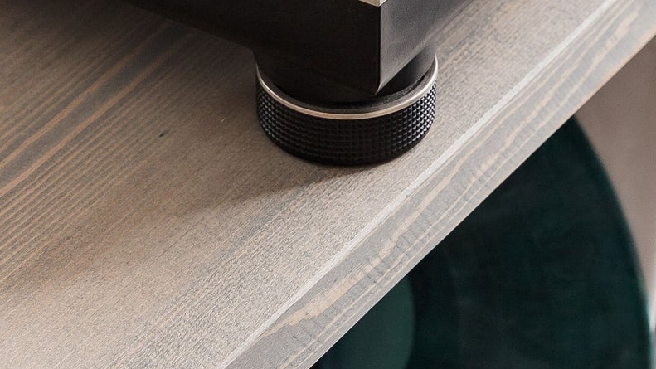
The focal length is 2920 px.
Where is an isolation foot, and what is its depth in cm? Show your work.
Position in the image: (352, 118)
Endpoints: (261, 127), (433, 109)
Span in the image = √((433 − 261)² + (127 − 109)²) = 173 px
Physical span ≈ 5.1 cm
Distance = focal length × physical span ÷ span in the image = 2920 × 5.1 ÷ 173 = 86.1 cm
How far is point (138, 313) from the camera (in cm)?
83.7
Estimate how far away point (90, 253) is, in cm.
85.6
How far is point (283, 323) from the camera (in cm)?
83.6
